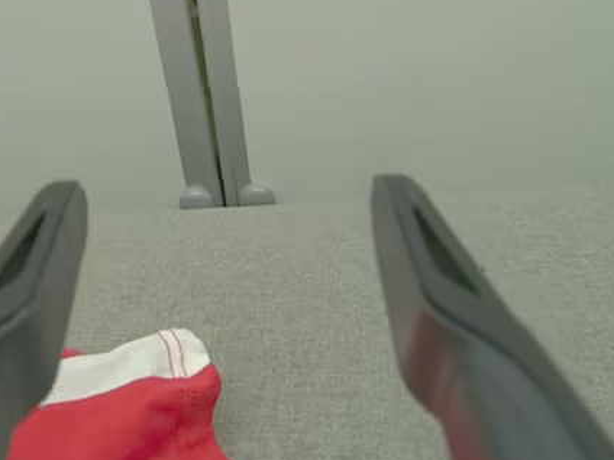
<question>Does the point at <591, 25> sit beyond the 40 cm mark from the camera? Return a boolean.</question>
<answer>True</answer>
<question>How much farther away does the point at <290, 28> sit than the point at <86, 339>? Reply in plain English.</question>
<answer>Taking the point at <86, 339> as the reference, the point at <290, 28> is farther away by 34.6 cm.</answer>
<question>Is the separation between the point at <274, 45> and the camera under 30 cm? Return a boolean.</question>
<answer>False</answer>
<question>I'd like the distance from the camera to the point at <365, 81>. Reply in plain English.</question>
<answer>The point at <365, 81> has a depth from the camera of 73.6 cm.</answer>
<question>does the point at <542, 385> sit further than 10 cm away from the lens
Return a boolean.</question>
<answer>False</answer>
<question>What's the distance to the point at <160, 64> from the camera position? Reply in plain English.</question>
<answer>In camera coordinates, the point at <160, 64> has a depth of 73.5 cm.</answer>
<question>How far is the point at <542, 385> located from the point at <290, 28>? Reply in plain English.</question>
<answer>distance from the point at <542, 385> to the point at <290, 28> is roughly 67.0 cm</answer>
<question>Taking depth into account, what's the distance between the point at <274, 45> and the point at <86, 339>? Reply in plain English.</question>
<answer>The point at <274, 45> and the point at <86, 339> sit about 44.0 cm from each other.</answer>
